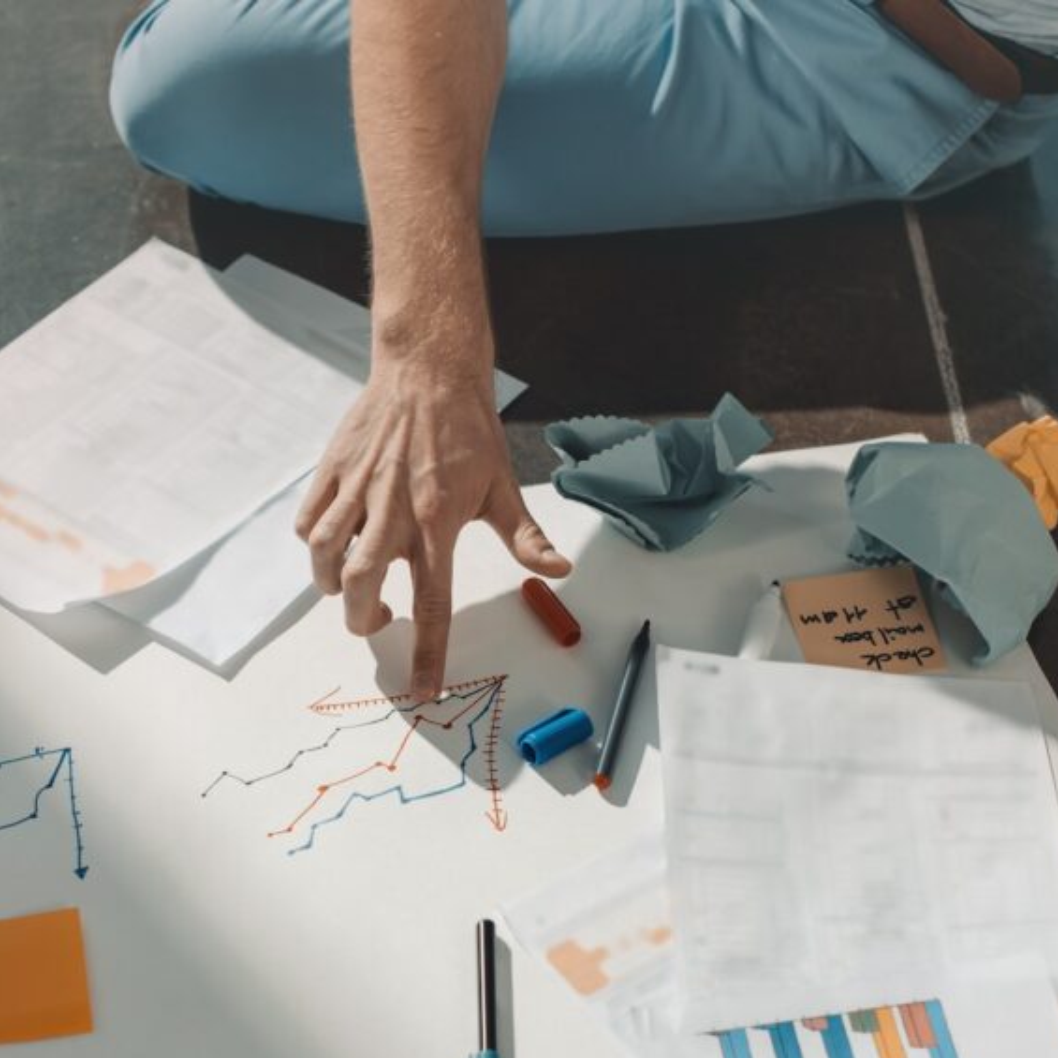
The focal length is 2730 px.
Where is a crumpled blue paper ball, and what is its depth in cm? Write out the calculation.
Pixel: (658, 469)
Edges: (553, 478), (772, 439)
Size in pixels = sqrt((772 - 553)**2 + (478 - 439)**2) = 222 px
Real size ~ 11.6 cm
Depth = focal length * real size / size in pixels = 2730 * 11.6 / 222 = 142.6 cm
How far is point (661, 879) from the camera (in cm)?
128.7
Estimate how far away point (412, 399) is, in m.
1.371
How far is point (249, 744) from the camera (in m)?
1.341
